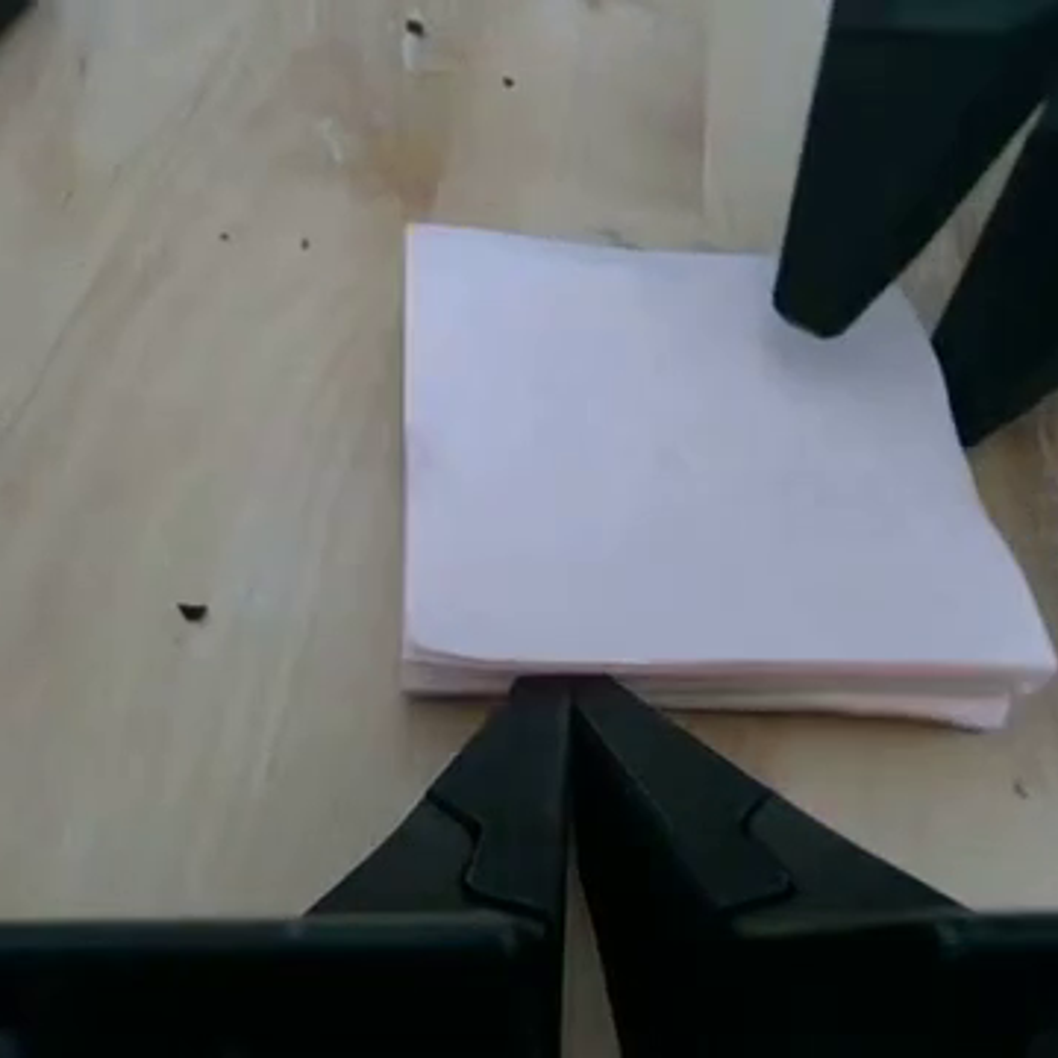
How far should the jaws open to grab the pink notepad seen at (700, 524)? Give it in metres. around 0.077 m
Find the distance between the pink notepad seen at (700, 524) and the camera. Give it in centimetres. around 12.0 cm
